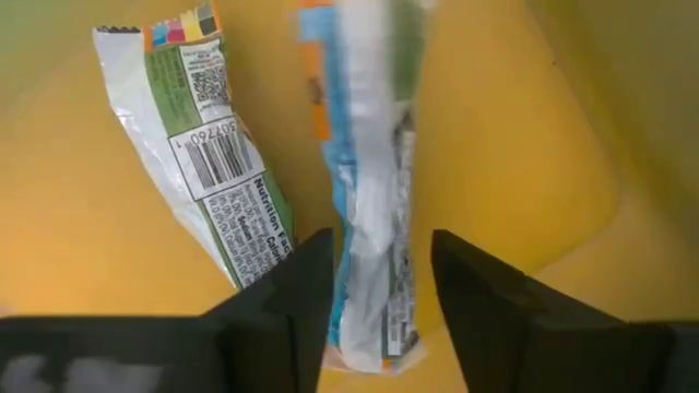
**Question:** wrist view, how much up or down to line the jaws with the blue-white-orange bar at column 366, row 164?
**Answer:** Viewed through the wrist-mounted camera, the blue-white-orange bar at column 366, row 164 is displaced vertically from the gripper's boresight by 0.028 meters up.

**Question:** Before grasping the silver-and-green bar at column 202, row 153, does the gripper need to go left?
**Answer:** Yes

